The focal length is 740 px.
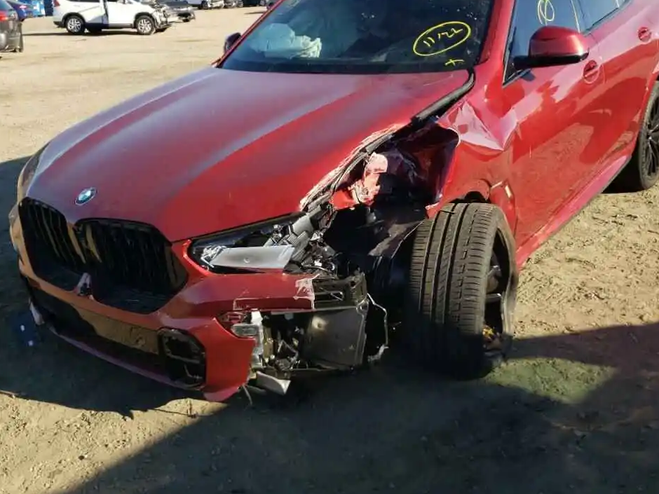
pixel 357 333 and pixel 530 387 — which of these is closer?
pixel 357 333

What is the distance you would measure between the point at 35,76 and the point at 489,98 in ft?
41.5

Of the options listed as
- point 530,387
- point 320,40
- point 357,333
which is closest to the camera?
point 357,333

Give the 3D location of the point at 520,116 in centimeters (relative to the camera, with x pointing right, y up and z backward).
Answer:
(87, 59, -332)

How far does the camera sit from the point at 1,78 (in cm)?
1356

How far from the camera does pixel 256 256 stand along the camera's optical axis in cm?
255

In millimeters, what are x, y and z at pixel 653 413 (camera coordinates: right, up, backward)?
(1253, -644, -2851)

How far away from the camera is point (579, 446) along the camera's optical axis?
106 inches

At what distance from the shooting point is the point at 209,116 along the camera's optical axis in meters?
3.25

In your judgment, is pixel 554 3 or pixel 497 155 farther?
pixel 554 3

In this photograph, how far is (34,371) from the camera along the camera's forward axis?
3430mm

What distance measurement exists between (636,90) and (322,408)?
10.1 ft

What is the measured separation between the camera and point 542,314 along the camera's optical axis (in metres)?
3.68

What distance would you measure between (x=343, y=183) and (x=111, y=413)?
139 cm

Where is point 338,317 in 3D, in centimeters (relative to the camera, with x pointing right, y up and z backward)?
(3, -25, -258)

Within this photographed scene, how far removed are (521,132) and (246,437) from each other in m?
1.79

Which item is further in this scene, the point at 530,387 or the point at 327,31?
the point at 327,31

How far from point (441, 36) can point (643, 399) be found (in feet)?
6.09

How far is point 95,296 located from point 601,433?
198cm

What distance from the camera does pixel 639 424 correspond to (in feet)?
9.18

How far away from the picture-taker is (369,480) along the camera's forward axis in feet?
8.54

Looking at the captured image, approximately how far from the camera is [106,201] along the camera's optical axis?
280 centimetres

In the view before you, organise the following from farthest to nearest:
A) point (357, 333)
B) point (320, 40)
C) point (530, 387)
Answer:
1. point (320, 40)
2. point (530, 387)
3. point (357, 333)
